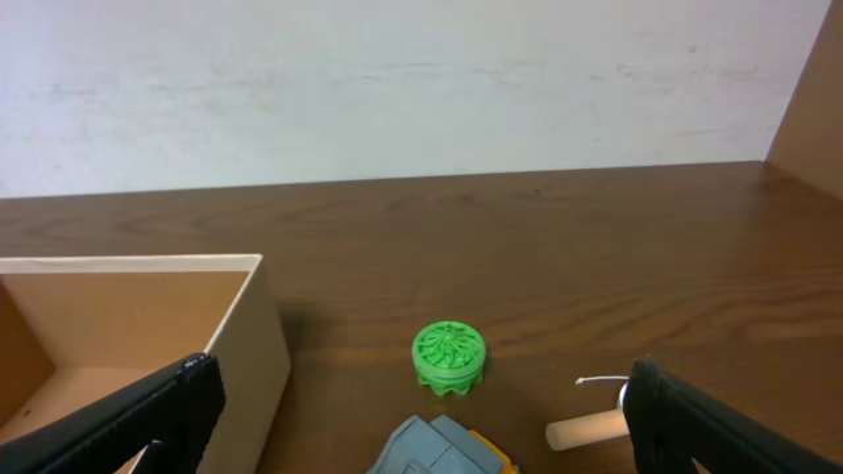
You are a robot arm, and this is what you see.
**How much is the width of the green ribbed disc?**
~47 mm

**How far does the wooden handle lie from the point of view of this shot?**
~252 mm

**What's the camera's distance to the green ribbed disc?**
~298 mm

